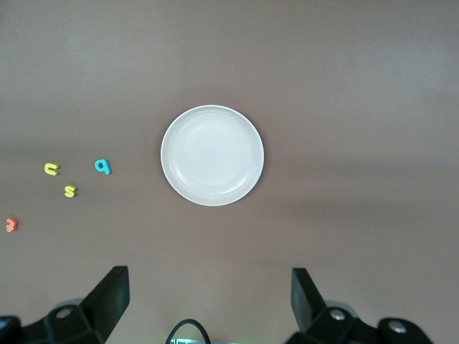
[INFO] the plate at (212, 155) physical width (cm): 20
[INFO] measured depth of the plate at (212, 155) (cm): 55
